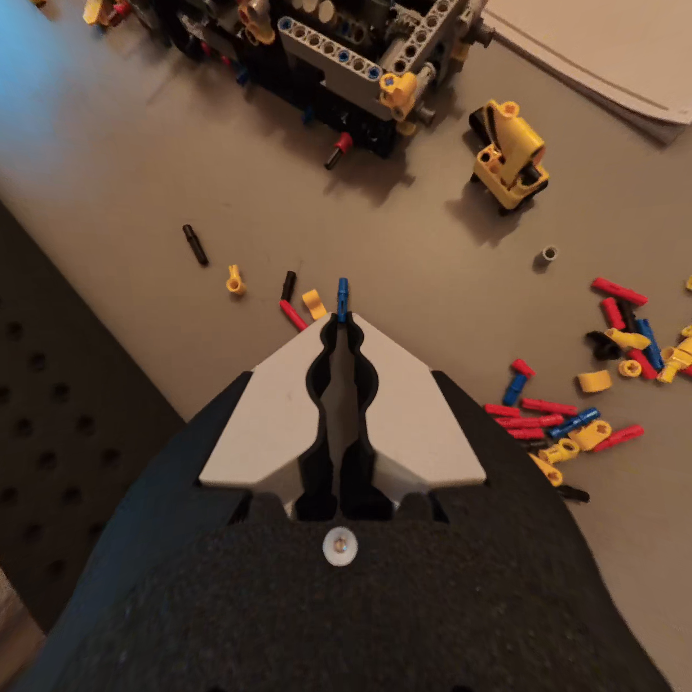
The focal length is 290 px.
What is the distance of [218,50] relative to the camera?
0.173 metres

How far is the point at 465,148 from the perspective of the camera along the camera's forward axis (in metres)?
0.160

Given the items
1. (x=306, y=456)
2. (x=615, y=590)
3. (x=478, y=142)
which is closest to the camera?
(x=306, y=456)

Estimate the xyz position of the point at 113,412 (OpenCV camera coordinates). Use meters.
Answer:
(-0.113, 0.032, 0.142)

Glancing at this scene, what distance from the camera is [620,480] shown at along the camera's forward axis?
134mm

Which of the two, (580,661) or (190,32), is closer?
(580,661)

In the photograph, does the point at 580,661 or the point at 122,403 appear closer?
the point at 580,661

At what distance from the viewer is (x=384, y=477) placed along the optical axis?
7.0 centimetres

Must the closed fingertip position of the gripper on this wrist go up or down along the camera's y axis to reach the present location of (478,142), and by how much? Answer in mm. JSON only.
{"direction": "up", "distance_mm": 97}

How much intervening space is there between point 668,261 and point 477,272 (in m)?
0.091

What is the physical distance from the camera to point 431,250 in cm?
15.5

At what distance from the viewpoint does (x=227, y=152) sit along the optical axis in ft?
0.568

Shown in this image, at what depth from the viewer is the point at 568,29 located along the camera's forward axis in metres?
0.160

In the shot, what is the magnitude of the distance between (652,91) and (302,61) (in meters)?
0.181

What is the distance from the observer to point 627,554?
131 mm

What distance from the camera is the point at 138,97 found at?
18.2cm

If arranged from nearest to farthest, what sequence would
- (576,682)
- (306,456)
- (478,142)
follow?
(576,682)
(306,456)
(478,142)

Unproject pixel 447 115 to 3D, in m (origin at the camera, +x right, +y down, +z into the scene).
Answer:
(0.057, -0.130, 0.163)

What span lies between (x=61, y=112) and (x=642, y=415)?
37.3cm

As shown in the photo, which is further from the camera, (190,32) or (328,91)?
(190,32)

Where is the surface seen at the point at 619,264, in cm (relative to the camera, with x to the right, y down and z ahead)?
(13.7, -4.1, 14.6)

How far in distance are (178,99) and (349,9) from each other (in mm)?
113

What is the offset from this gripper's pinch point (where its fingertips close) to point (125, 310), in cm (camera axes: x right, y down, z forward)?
(-12.6, -0.5, 1.4)

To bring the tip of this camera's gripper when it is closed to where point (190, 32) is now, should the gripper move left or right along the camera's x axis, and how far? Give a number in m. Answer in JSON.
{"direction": "left", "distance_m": 0.093}

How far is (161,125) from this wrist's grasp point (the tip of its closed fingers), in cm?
16.7

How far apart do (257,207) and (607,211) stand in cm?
18.7

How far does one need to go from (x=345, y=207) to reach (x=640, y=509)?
0.673 ft
